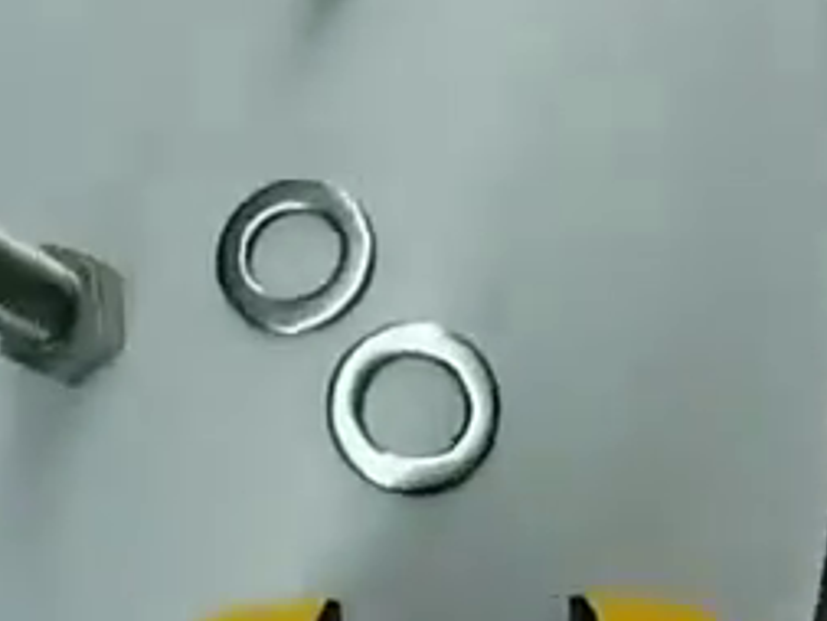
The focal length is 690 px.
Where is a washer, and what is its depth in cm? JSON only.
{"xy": [406, 341], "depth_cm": 14.9}
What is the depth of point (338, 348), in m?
0.150
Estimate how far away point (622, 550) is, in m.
0.137
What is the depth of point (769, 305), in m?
0.152
